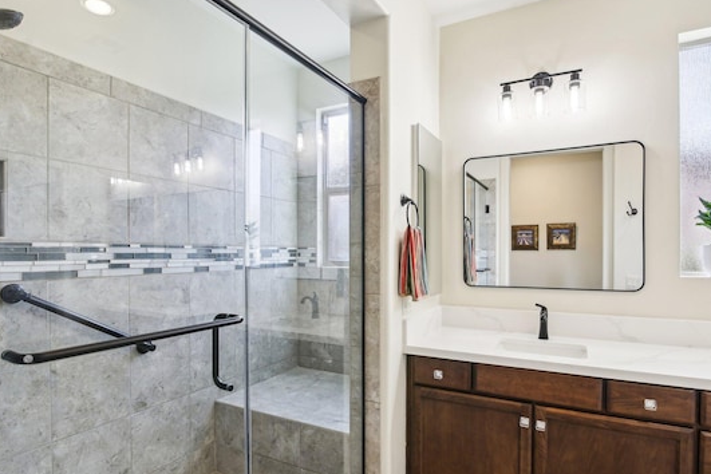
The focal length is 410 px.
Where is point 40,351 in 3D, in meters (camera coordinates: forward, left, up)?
(1.35, 1.03, -0.38)

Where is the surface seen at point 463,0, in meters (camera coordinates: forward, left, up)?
(2.46, -0.64, 1.38)

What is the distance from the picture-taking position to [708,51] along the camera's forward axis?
7.05 feet

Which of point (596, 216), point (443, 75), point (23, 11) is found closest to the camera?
point (23, 11)

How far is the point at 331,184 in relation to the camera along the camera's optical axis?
200cm

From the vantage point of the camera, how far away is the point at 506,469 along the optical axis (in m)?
1.83

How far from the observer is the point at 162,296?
5.68 ft

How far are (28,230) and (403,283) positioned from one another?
150cm

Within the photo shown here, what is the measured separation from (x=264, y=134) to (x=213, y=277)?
25.7 inches

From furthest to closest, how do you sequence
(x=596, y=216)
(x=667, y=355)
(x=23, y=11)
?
(x=596, y=216) → (x=667, y=355) → (x=23, y=11)

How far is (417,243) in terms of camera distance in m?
2.07

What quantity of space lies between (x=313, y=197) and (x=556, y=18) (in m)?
1.78

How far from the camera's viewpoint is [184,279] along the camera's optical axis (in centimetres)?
176

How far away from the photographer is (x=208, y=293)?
69.1 inches

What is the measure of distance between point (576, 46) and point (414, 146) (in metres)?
1.10

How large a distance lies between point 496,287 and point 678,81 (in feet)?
4.68

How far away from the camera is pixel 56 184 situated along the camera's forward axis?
151cm

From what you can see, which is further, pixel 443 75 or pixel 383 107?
pixel 443 75

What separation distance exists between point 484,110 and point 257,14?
151 cm

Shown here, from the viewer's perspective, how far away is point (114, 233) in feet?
5.37

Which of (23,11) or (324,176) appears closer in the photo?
(23,11)

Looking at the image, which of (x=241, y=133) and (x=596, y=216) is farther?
(x=596, y=216)

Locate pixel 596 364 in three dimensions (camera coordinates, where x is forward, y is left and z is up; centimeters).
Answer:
(170, -103, -55)
